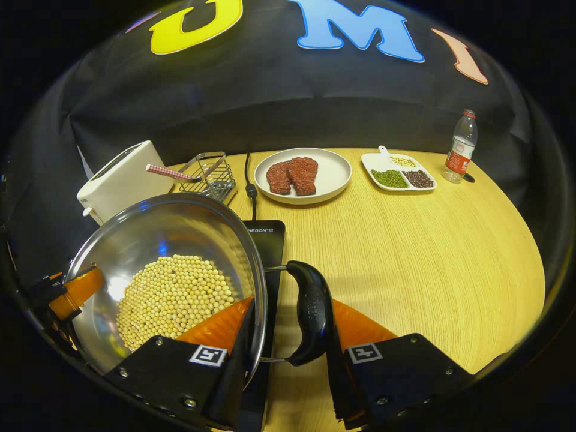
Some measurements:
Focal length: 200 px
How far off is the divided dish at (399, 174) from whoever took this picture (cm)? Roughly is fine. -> 37
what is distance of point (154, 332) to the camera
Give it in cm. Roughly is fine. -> 13
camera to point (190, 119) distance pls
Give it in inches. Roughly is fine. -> 17
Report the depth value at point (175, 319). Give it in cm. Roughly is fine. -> 14
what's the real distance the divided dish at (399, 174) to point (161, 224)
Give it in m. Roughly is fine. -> 0.45
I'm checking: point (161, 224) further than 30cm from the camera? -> No
